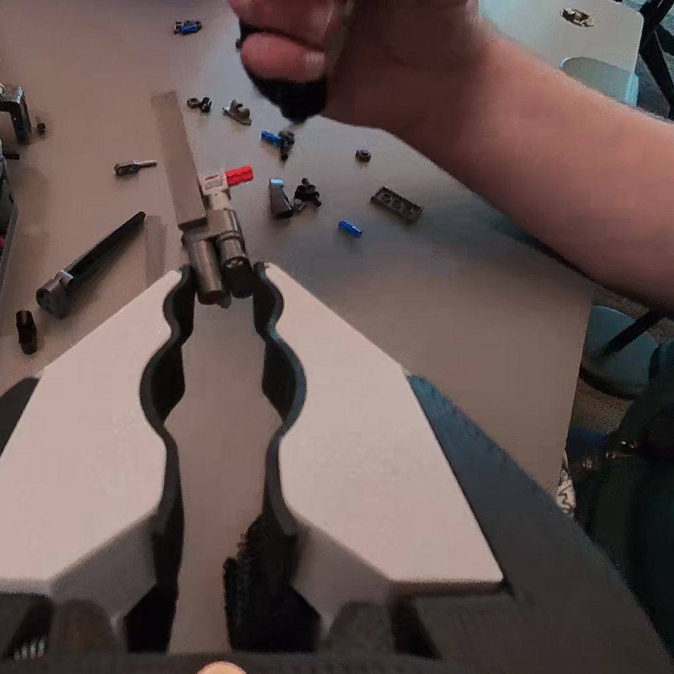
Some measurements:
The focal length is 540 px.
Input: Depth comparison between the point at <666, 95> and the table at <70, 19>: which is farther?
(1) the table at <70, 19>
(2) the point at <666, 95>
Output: (2) the point at <666, 95>
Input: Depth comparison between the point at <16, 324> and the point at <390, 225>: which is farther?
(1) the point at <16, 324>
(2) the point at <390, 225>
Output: (2) the point at <390, 225>
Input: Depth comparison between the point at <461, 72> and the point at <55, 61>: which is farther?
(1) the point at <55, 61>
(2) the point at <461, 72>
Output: (1) the point at <55, 61>
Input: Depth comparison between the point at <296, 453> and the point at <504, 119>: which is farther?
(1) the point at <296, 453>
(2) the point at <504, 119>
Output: (2) the point at <504, 119>
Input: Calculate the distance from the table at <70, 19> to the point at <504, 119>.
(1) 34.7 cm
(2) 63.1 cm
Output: (1) 34.7 cm
